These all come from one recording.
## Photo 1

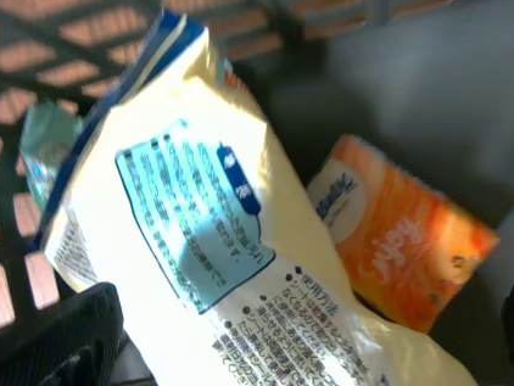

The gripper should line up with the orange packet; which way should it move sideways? Right
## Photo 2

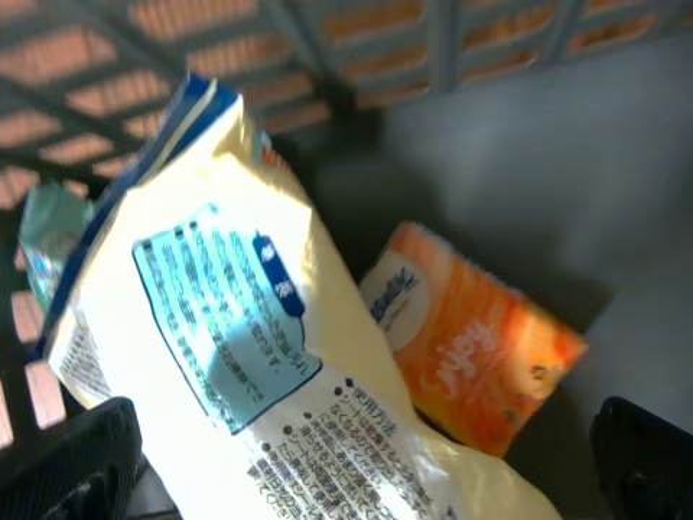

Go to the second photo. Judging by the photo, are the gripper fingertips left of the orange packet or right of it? Left
